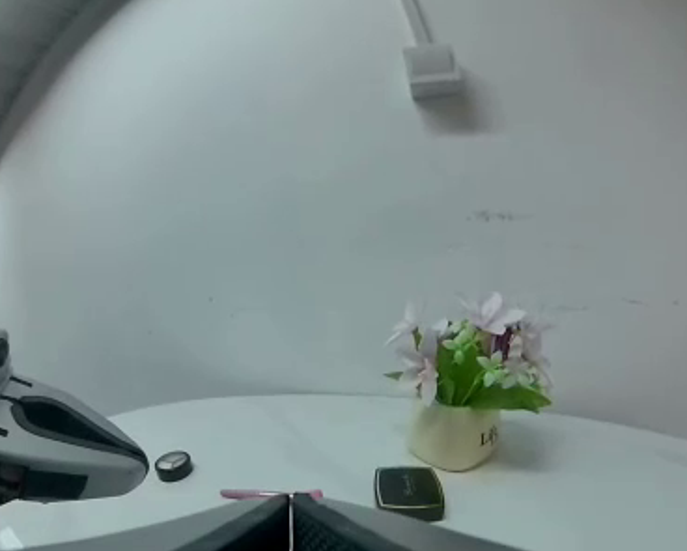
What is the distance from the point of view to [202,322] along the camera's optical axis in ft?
1.974

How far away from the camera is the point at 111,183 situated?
689 millimetres

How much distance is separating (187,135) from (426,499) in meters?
0.812

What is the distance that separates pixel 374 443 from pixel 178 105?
850mm

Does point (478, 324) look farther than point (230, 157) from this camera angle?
No

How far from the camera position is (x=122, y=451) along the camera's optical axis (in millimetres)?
114

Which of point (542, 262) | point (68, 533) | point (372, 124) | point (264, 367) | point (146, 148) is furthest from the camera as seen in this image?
point (146, 148)

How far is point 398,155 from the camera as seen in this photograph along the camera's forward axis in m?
0.501

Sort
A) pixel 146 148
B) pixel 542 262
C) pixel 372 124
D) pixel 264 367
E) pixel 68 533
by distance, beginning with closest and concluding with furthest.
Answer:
pixel 68 533 < pixel 542 262 < pixel 372 124 < pixel 264 367 < pixel 146 148

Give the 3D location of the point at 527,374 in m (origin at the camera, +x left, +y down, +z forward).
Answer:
(-0.182, 0.085, 0.246)

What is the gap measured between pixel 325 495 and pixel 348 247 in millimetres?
399

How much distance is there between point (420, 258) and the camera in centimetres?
49.1

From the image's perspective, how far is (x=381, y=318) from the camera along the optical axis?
1.654 ft

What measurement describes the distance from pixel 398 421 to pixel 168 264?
24.61 inches

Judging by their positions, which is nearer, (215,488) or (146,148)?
(215,488)

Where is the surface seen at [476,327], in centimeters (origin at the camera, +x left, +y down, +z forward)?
(-12.8, 4.5, 26.0)

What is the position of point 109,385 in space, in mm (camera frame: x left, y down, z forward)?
(805, 339, 716)

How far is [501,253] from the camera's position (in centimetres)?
45.9

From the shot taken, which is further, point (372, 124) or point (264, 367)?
point (264, 367)

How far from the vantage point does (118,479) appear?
0.319ft

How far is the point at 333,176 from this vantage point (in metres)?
0.529

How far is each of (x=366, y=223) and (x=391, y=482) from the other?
1.338ft

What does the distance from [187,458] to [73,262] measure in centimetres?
95.1
